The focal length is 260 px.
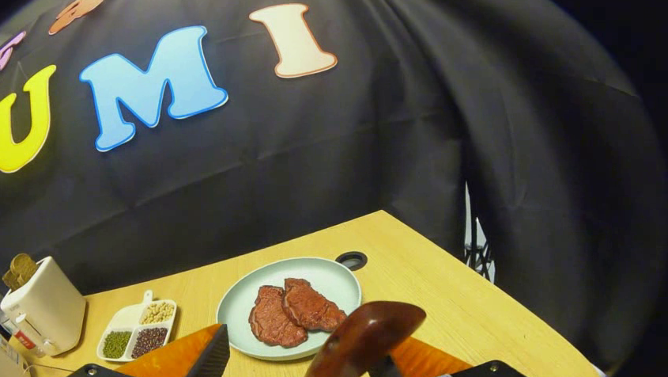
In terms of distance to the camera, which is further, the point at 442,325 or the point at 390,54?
the point at 390,54

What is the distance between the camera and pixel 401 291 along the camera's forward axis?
1.004ft

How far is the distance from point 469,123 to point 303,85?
1.388 feet

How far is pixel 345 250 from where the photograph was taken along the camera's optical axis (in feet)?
1.429

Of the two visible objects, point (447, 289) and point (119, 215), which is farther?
point (119, 215)

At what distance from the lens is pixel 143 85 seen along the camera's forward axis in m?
0.432

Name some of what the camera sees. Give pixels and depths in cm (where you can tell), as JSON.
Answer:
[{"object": "dark reddish-brown wooden spoon", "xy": [337, 375]}, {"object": "toaster", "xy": [44, 311]}, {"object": "plate", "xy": [239, 304], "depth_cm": 30.9}, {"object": "wooden table", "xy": [487, 319], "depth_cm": 22.3}]

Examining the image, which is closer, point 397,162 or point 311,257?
point 311,257

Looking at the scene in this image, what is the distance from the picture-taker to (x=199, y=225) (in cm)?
53.5

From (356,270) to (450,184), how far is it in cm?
43.0

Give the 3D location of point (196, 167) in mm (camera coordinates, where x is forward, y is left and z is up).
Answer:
(516, 307, 63)

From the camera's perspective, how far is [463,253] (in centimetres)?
72.0

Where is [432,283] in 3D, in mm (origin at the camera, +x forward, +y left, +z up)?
(308, -140, -140)

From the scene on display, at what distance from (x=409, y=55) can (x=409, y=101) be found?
16.6cm

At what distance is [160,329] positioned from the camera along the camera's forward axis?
0.257 metres

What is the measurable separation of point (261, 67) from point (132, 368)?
25.07 inches

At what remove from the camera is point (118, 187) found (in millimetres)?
444

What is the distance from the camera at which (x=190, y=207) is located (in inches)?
20.57
